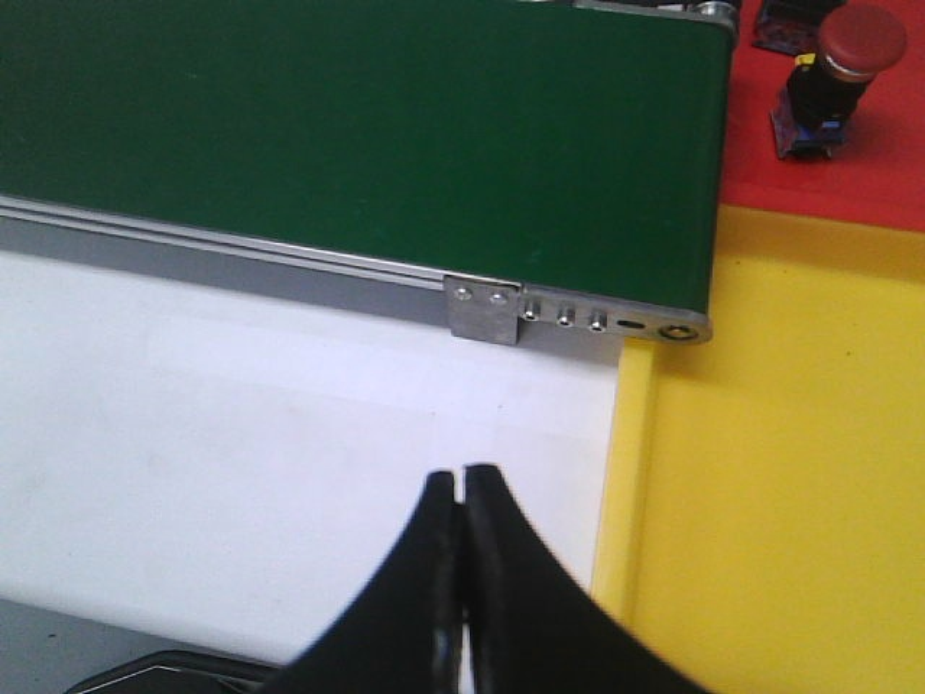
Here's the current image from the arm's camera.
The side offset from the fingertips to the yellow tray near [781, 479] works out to 144 millimetres right.
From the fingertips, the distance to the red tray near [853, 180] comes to 345 millimetres.
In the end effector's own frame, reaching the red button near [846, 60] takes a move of 169 millimetres right, 73 millimetres up and 234 millimetres forward.
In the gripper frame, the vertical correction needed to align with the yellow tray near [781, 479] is 105 millimetres down.
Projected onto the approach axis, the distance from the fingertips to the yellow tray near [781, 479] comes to 179 millimetres.
